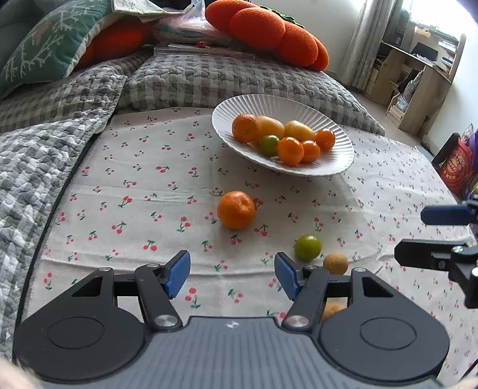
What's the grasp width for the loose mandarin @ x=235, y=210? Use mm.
37 mm
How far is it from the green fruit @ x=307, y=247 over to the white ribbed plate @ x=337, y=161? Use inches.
6 in
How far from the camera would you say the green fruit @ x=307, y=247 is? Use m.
0.20 m
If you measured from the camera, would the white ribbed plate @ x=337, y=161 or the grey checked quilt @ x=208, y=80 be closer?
The white ribbed plate
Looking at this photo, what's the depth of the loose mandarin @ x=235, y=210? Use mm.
212 mm
